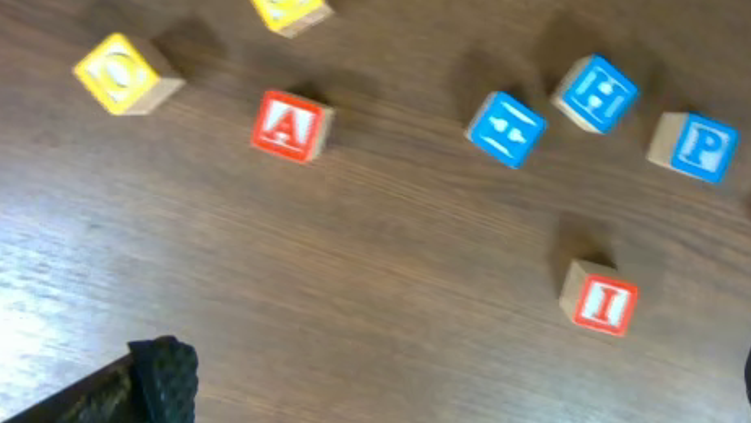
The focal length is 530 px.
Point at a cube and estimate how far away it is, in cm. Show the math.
Pixel: (594, 96)
Edge pixels: (567, 73), (621, 115)
Span in the image = √((621 - 567)² + (115 - 73)²) = 68 px
True span ≈ 3.6 cm
Depth = focal length × true span / span in the image = 530 × 3.6 / 68 = 28.1 cm
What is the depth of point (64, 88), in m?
0.292
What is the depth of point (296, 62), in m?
0.296
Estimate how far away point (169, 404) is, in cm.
8.4
